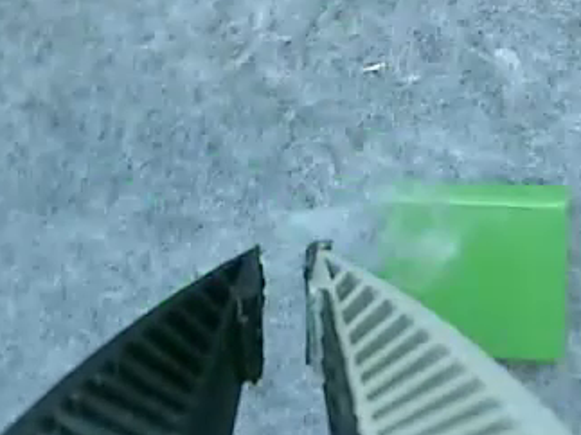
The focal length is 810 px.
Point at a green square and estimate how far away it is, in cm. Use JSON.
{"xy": [475, 250], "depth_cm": 15.7}
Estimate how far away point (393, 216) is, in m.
0.164
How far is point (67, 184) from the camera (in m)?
0.182
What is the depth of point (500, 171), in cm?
15.6
